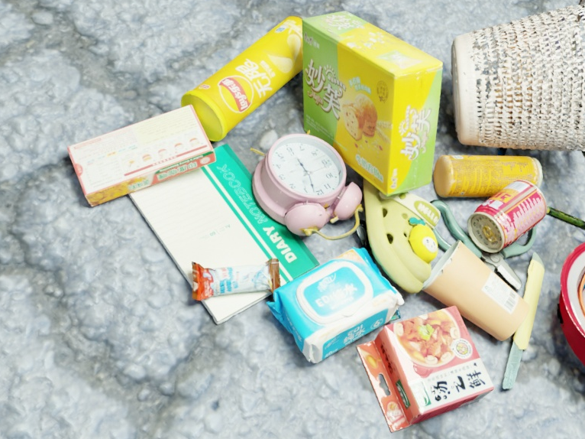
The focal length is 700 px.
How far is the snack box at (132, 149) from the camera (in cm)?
84.0
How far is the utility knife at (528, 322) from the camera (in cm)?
91.3
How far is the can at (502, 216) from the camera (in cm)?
93.0
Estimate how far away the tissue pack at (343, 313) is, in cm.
81.5
